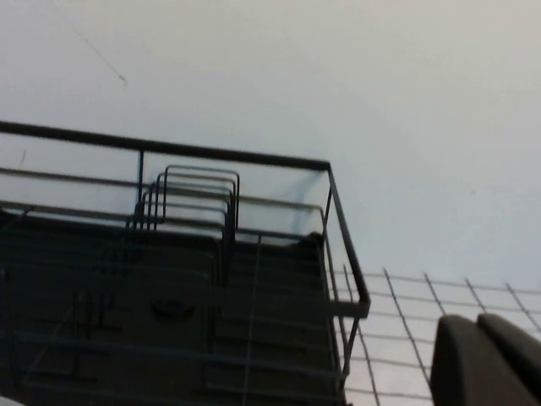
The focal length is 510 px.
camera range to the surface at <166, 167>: 59.7 cm
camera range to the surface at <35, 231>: 59.6 cm
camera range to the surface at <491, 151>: 55.7 cm
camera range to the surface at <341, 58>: 53.1 cm
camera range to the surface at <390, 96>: 54.1 cm
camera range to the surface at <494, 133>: 54.8 cm
